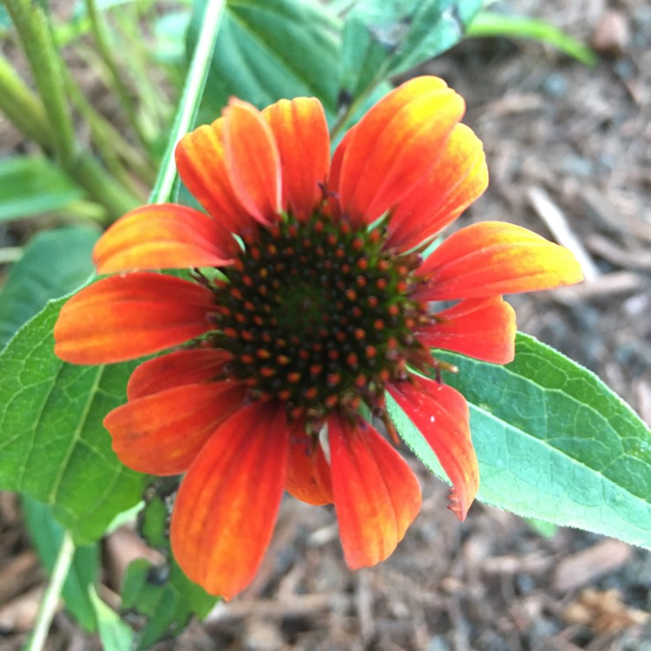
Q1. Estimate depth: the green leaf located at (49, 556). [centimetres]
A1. I'd say 24cm.

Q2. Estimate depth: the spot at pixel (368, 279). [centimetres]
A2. I'd say 17cm.

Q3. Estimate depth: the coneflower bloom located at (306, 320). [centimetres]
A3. I'd say 17cm.

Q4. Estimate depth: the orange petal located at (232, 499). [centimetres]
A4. I'd say 16cm.

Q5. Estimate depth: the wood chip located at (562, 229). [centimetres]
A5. I'd say 30cm.

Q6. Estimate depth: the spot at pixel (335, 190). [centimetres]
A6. I'd say 17cm.

